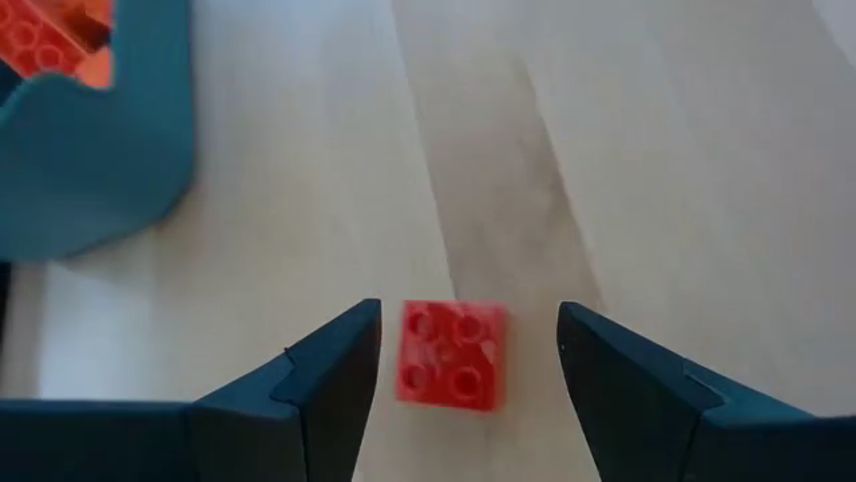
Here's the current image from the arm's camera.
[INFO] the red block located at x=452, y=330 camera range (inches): 6
